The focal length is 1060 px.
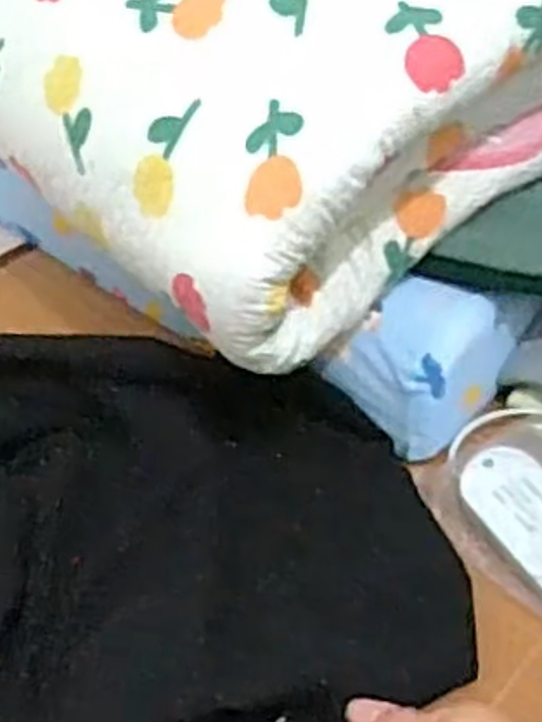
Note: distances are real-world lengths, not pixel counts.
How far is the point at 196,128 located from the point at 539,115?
0.240 m

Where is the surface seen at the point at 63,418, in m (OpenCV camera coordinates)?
(-0.114, 0.031, 0.577)

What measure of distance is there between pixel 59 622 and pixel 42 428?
0.104m

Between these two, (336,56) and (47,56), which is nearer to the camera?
(336,56)

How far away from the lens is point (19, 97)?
24.39 inches

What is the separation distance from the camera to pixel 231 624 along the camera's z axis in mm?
532

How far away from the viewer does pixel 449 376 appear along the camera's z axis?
2.037 ft

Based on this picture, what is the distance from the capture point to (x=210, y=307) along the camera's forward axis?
546mm

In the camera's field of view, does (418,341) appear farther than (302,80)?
Yes

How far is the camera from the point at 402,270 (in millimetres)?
623

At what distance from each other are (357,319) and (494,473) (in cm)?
11.6

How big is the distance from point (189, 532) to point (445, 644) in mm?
142

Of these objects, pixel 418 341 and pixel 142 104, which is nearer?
pixel 142 104

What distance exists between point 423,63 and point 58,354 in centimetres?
24.8

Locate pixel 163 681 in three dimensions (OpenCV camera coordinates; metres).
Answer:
(-0.054, 0.159, 0.525)

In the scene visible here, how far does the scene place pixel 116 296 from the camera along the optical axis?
0.752 metres

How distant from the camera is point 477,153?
631 millimetres

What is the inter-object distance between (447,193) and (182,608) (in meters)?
0.280

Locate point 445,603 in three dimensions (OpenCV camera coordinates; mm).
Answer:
(90, 125, 554)

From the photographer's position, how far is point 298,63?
0.540 meters

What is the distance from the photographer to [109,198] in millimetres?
582
